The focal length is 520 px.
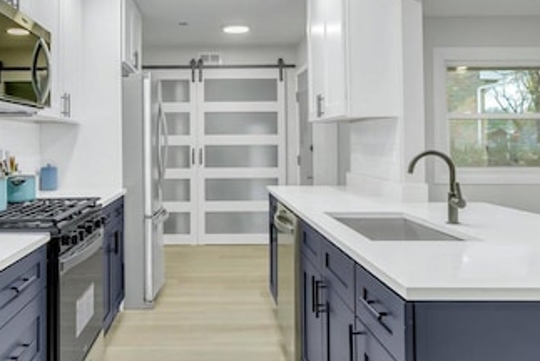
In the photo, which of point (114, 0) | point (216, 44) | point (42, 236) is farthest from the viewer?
point (216, 44)

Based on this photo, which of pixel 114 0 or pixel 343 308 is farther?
pixel 114 0

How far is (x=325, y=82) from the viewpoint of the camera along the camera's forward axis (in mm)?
3555

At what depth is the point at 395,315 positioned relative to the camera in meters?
1.41

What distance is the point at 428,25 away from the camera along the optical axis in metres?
5.05

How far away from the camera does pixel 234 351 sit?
3121 mm

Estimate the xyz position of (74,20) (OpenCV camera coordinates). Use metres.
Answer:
(-1.36, -1.11, 3.40)

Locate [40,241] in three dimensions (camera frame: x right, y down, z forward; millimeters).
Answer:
(-835, 221, 1831)

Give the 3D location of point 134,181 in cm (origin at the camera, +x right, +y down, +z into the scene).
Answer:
(-102, 0, 380)

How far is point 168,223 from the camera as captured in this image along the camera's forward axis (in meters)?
6.31

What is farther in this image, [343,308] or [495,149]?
[495,149]

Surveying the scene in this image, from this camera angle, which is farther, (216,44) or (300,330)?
(216,44)

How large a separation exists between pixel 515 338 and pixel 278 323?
7.49 feet

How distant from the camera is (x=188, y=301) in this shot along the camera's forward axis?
4.03 meters

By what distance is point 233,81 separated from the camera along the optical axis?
629 centimetres

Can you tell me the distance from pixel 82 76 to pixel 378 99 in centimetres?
209

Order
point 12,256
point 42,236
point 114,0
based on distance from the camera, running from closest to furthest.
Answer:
point 12,256
point 42,236
point 114,0

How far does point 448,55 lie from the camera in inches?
199

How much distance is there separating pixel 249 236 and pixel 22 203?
3.89 meters

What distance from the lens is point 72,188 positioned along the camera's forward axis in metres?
3.70

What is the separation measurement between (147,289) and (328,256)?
6.77ft

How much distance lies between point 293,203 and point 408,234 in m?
0.65

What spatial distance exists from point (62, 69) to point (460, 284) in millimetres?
2692
